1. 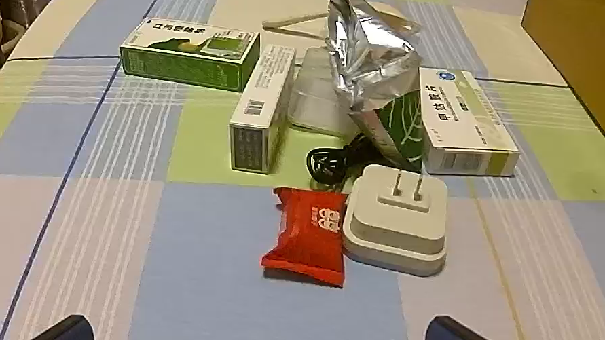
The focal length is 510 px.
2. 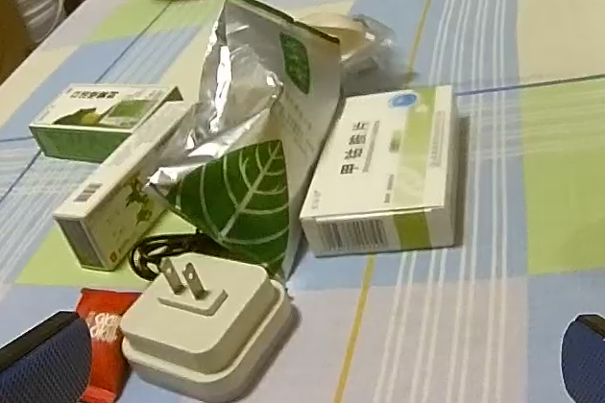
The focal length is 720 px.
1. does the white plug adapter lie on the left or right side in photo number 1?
Right
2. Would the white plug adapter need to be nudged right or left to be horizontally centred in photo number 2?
Right
